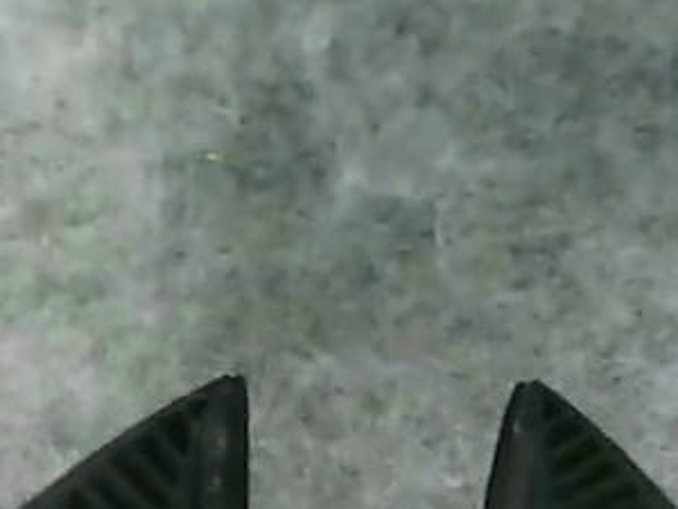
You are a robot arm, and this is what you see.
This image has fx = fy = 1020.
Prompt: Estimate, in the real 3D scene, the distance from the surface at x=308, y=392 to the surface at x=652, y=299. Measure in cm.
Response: The distance is about 4 centimetres.

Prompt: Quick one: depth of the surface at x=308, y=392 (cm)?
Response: Somewhere near 13 centimetres.

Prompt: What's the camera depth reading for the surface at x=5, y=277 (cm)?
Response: I'd estimate 13 centimetres.

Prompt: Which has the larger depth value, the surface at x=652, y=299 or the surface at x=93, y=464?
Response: The surface at x=652, y=299 is further.

